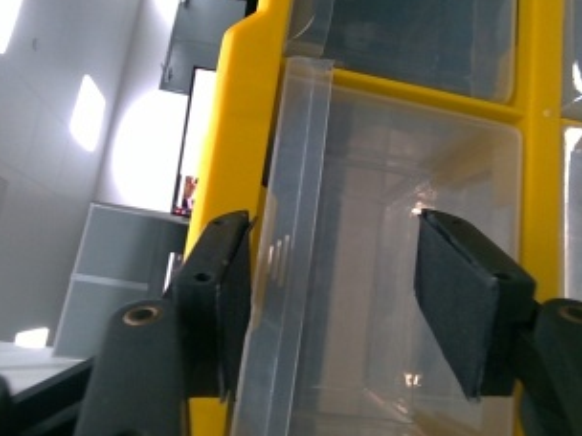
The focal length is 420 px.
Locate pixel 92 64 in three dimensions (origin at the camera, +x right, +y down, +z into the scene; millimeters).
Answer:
(-1559, -1213, 3251)

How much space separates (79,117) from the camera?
10.385 ft

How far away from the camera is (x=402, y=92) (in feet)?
0.429

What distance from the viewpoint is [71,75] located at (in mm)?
3027

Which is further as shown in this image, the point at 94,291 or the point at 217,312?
the point at 94,291

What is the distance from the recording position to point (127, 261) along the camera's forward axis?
6.319ft

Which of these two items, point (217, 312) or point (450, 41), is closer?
point (217, 312)

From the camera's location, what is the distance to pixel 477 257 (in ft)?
0.252

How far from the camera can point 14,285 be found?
272.7cm

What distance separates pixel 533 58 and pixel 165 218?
1948 millimetres

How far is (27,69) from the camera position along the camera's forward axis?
8.429 ft

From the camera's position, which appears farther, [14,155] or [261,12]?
[14,155]

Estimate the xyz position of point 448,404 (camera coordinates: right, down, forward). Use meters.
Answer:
(0.040, 0.048, 0.105)

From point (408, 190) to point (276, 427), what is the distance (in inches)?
2.84

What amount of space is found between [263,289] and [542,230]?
0.088 m

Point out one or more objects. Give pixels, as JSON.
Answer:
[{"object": "clear drawer", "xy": [366, 306]}]

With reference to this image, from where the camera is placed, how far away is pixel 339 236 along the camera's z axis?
0.116m

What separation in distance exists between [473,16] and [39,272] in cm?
340.0
